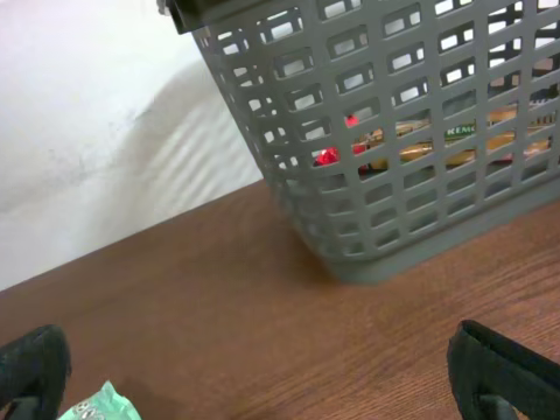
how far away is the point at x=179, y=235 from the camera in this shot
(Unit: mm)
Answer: Maybe 563 millimeters.
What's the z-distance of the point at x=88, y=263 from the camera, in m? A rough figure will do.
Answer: I'd say 0.58 meters.
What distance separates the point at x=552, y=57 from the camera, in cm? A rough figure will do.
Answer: 28 centimeters.
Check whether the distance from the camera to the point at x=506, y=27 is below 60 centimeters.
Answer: Yep.
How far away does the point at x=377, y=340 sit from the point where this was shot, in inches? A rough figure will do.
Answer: About 12 inches.
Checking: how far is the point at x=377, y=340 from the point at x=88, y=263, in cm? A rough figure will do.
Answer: 47 centimeters
